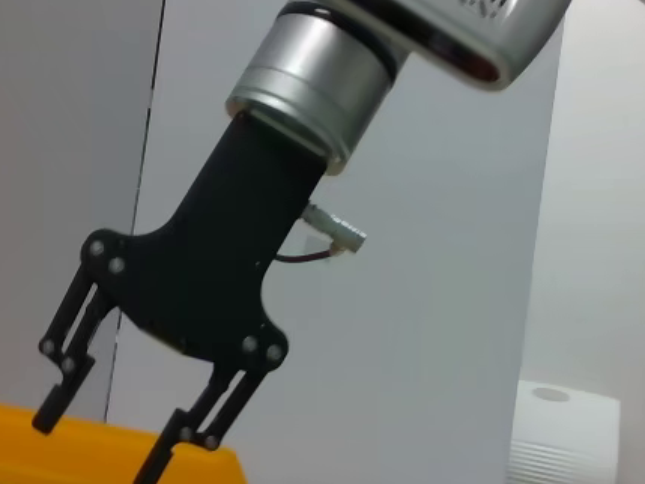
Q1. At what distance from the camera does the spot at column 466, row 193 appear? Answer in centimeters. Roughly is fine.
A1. 88cm

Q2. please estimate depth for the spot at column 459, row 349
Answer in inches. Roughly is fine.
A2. 34in

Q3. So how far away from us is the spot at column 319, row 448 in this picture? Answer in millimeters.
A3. 891mm

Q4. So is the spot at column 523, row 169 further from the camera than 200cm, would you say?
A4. No

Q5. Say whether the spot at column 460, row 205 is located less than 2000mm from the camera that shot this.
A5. Yes

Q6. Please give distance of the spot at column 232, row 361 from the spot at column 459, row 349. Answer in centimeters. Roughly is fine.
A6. 55cm

